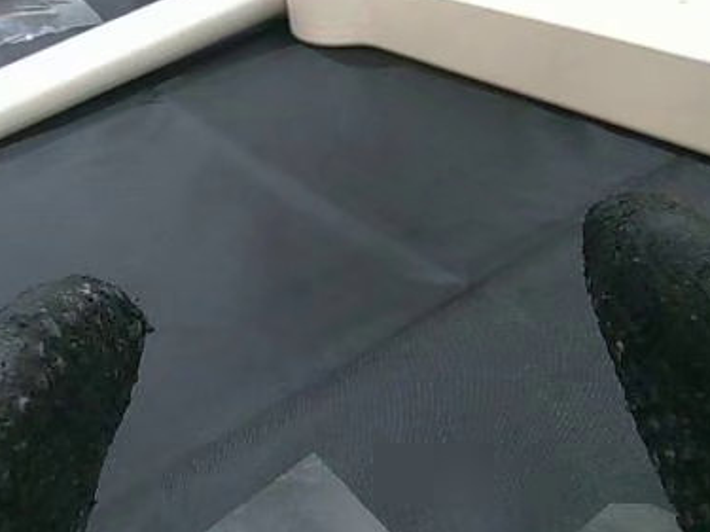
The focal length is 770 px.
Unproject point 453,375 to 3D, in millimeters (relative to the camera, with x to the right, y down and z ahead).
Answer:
(25, 27, 196)

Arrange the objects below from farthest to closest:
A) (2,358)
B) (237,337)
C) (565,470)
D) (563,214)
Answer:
(563,214) → (237,337) → (565,470) → (2,358)

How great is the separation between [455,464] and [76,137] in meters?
0.22

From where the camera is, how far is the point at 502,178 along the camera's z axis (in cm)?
27.9

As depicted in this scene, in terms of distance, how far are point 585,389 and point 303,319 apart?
0.08 metres

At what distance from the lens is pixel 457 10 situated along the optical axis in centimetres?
35.0

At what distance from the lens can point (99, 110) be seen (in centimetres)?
33.7

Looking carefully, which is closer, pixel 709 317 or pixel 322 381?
pixel 709 317

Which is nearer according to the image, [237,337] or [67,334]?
[67,334]

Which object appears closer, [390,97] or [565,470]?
[565,470]

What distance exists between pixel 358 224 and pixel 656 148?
12.8cm

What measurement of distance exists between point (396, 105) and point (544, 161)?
0.08m

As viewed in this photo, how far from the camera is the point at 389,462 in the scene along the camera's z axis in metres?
0.17

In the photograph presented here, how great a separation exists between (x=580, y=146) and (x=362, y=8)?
0.15 m

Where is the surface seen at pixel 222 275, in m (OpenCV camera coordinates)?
(-0.040, 0.003, 0.233)

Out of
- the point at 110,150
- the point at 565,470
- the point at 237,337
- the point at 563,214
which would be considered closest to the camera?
the point at 565,470

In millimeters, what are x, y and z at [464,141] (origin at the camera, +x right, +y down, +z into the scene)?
(43, -50, 306)

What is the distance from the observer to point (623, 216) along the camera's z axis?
3.75 inches

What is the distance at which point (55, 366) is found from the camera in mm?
78

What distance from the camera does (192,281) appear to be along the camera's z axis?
9.12 inches

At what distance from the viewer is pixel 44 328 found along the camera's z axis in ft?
0.26

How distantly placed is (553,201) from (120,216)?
0.490 ft

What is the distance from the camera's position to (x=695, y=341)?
77 mm
